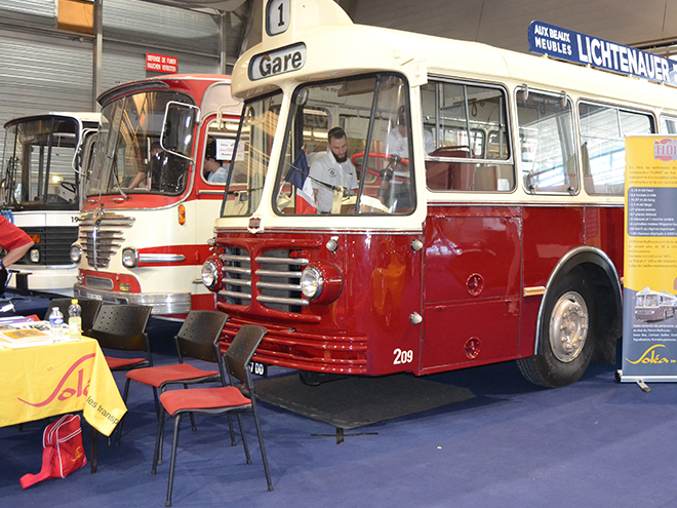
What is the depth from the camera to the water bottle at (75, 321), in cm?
426.2
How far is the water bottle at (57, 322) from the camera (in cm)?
430.1
